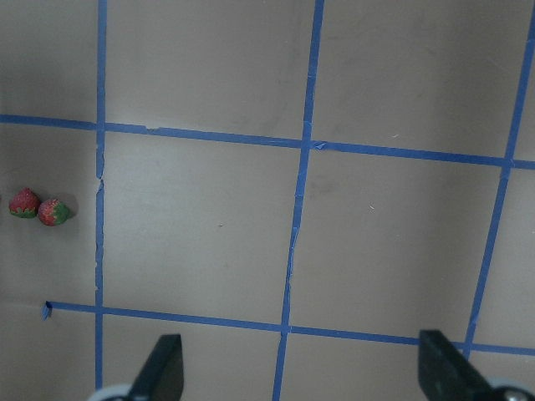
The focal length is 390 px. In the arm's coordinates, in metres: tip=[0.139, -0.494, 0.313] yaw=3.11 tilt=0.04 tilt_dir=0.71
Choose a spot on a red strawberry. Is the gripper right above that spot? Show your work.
Red strawberry: pixel (25, 204)
Where the gripper would land: (289, 214)
Offset right in the image: about -0.312 m
Offset up in the image: about 0.021 m
Image right, in the arm's axes = (cos(yaw), sin(yaw)) = (cos(3.11), sin(3.11)) = (-1.000, 0.032)
Image up, in the arm's axes = (-sin(yaw), cos(yaw)) = (-0.032, -1.000)
Move = offset right * image right + offset up * image up = -0.312 * (-1.000, 0.032) + 0.021 * (-0.032, -1.000) = (0.311, -0.031) m
Goal = tip + move = (0.139, -0.494) + (0.311, -0.031) = (0.450, -0.525) m
Length of the move = sqrt(0.311^2 + (-0.031)^2) = 0.313 m
Lined up (within 0.02 m)? 0.313 >= 0.02, so no
